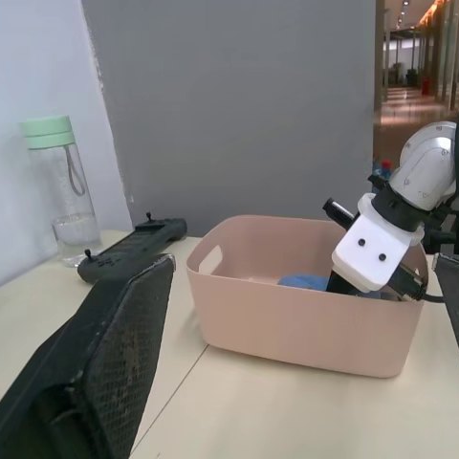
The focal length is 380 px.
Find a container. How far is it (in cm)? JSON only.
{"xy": [257, 260], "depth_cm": 53.4}
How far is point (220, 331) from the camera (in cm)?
40.3
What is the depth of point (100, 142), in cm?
85.1
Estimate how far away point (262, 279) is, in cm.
54.0
